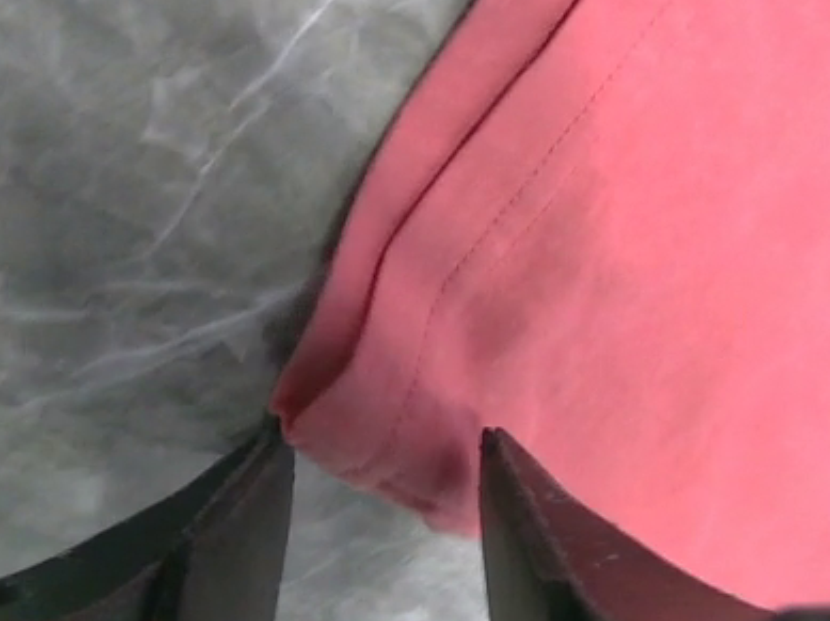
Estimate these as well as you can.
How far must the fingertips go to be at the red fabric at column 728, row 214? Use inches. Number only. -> 3.2
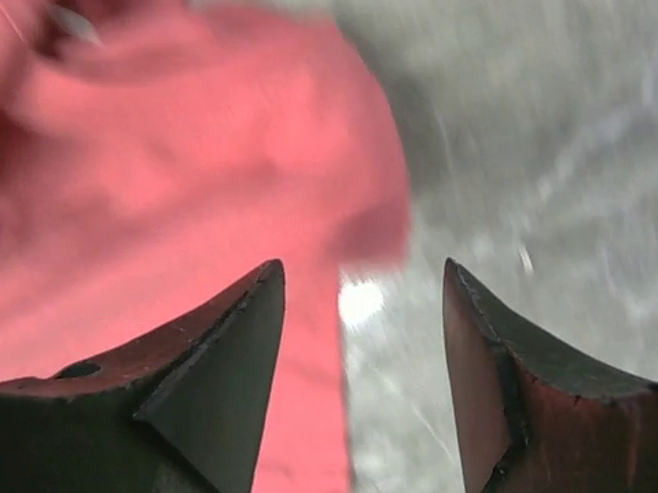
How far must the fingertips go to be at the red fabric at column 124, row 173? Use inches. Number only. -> 5.1
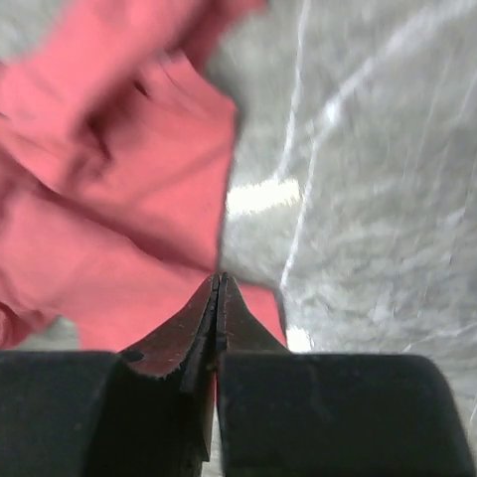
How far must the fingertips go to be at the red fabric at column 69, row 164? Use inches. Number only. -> 9.5
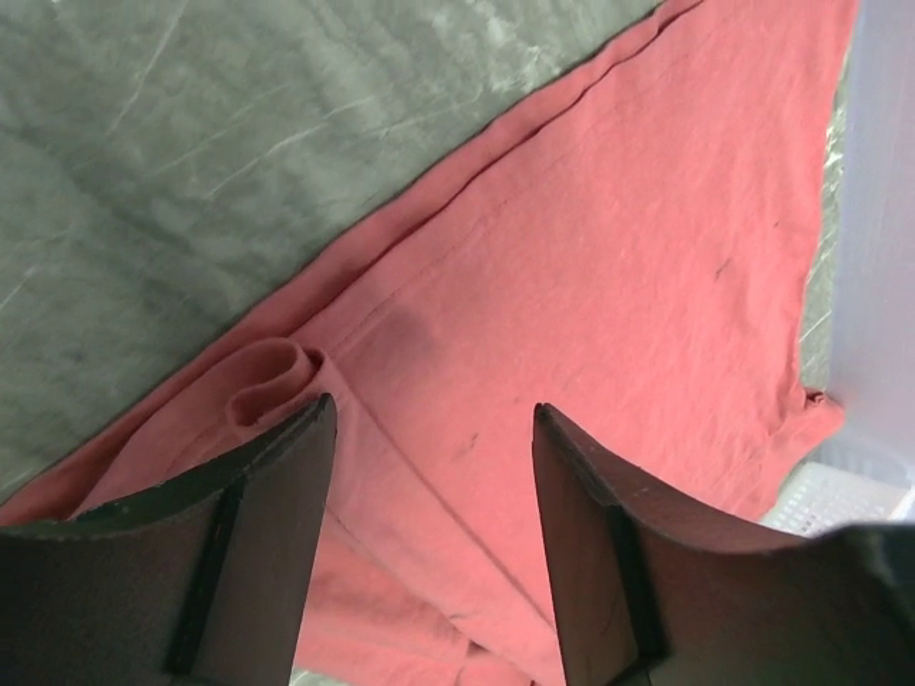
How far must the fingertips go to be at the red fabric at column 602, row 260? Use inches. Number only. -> 4.8
